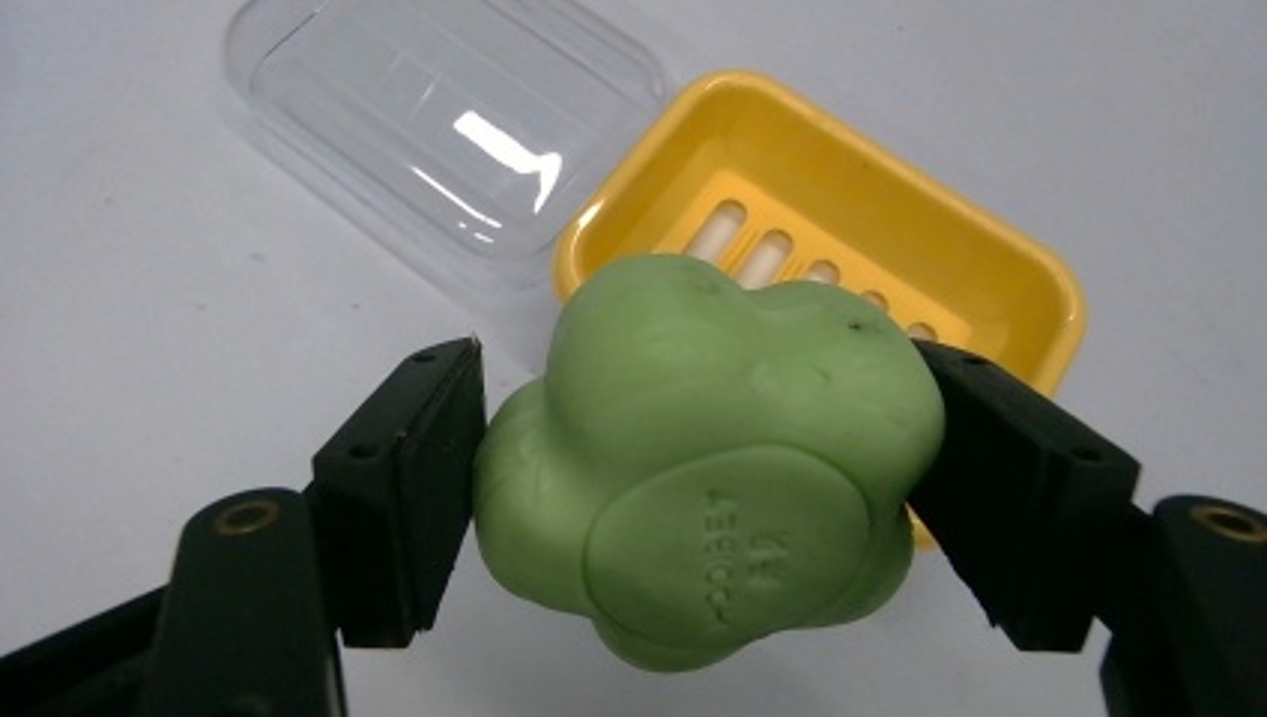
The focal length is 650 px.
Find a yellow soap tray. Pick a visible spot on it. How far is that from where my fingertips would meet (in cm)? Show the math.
Where the fingertips would meet: at (683, 396), depth: about 11.2 cm
Yellow soap tray: at (751, 186), depth: about 20.7 cm
Ahead = object depth - fingertip depth = 20.7 - 11.2 = 9.5 cm
Right of the fingertips: about 2.9 cm
Down from the fingertips: about -6.1 cm
Straight-line distance = sqrt(ahead^2 + right^2 + down^2) = sqrt(9.5^2 + 2.9^2 + (-6.1)^2) = 11.7 cm
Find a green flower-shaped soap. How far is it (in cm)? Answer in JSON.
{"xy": [709, 455], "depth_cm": 7.2}
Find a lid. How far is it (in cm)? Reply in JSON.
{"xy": [455, 112], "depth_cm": 22.2}
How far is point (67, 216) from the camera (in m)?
0.205
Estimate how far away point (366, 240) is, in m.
0.207
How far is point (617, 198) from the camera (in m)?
0.177
